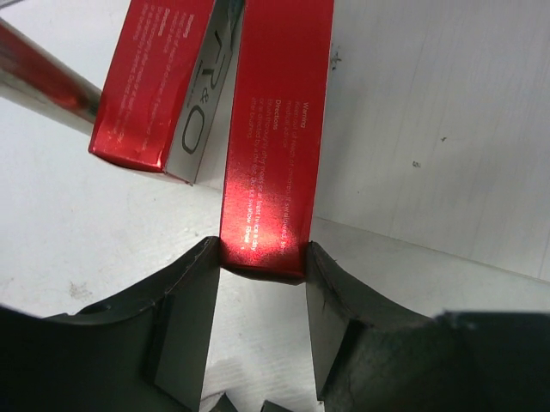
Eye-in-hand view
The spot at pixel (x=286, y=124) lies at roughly 144 millimetres from the camera.
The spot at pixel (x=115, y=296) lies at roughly 85 millimetres from the camera.
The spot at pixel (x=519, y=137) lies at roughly 180 millimetres from the camera.
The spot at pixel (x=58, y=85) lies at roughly 140 millimetres from the camera.
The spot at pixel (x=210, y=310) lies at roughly 129 millimetres from the camera.
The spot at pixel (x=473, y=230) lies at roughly 179 millimetres from the camera.
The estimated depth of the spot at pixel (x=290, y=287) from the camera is 251 millimetres.
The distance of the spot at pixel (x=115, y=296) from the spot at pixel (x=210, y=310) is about 50 millimetres.
